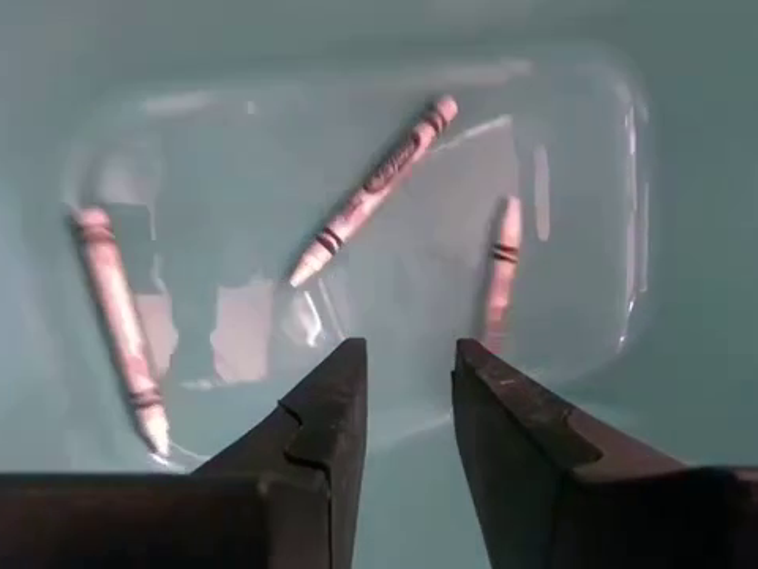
**How far past the fingertips, in the pointing direction, is the white crayon at [408, 152]?**
0.107 meters

**Along the gripper frame's vertical axis, how far is the white crayon at [408, 152] from where the gripper points?**
up: 0.033 meters

